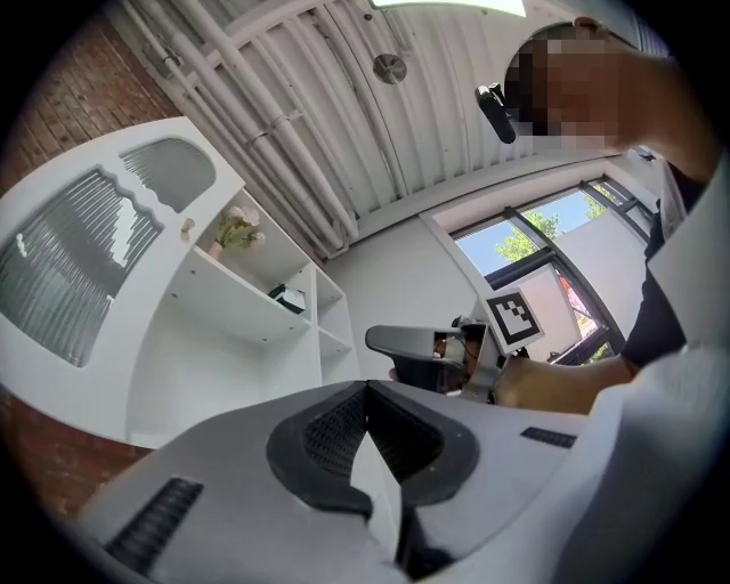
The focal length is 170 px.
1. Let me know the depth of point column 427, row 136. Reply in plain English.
In camera coordinates, point column 427, row 136 has a depth of 119.2 cm.
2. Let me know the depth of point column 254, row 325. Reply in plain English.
In camera coordinates, point column 254, row 325 has a depth of 47.6 cm.
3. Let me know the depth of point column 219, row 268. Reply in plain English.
In camera coordinates, point column 219, row 268 has a depth of 29.6 cm.
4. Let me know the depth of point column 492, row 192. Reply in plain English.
In camera coordinates, point column 492, row 192 has a depth of 139.1 cm.
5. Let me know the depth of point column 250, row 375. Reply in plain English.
In camera coordinates, point column 250, row 375 has a depth of 47.6 cm.
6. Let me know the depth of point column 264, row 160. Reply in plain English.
In camera coordinates, point column 264, row 160 has a depth of 85.3 cm.
